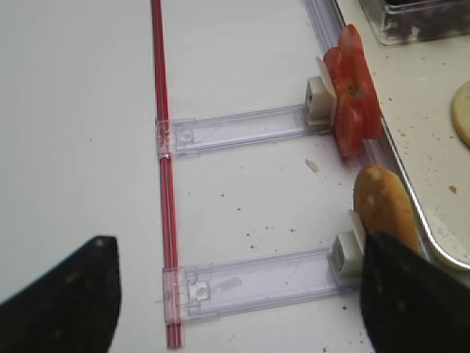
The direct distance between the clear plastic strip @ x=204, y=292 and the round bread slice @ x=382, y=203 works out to 14.2 cm.
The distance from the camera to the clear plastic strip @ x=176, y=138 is 40.8 cm.
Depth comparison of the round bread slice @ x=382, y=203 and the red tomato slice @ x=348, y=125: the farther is the red tomato slice.
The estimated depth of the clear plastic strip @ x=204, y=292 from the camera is 33.0 cm.
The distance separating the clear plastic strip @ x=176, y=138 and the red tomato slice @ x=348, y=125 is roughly 15.0 cm.
